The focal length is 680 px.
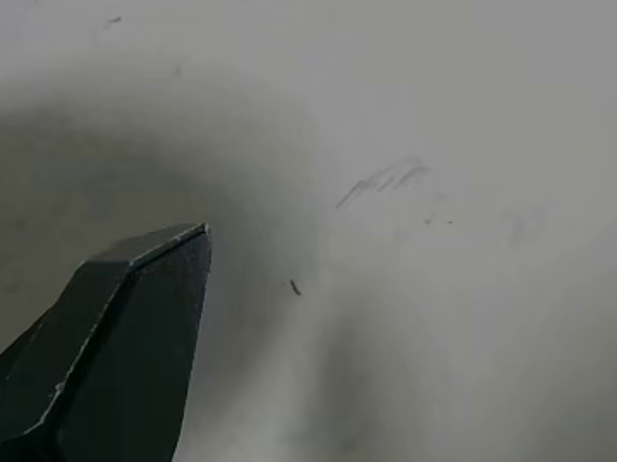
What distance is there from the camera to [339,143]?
0.19m

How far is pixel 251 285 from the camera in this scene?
171mm

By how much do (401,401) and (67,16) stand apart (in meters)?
0.14

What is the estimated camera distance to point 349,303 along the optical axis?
0.567ft

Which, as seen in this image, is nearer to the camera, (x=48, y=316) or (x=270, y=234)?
(x=48, y=316)

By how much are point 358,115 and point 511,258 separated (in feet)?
0.19

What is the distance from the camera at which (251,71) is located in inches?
7.72

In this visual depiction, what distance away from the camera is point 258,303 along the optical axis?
169mm

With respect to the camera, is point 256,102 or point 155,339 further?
point 256,102

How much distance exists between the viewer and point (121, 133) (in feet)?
0.60

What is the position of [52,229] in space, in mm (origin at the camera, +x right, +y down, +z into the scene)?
(-61, -1, 168)

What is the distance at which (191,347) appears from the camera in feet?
0.32

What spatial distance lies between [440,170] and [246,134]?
0.06 meters

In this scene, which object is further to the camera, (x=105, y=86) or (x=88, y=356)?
(x=105, y=86)

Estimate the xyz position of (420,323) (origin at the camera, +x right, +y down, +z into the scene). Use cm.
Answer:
(2.9, 2.4, 17.2)

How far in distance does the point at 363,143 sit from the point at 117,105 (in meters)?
0.07

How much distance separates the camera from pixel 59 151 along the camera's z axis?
0.18 metres

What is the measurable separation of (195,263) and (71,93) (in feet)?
0.35

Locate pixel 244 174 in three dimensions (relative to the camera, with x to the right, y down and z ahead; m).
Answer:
(-0.016, -0.015, 0.183)

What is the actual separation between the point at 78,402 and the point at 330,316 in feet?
0.36

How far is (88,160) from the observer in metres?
0.18
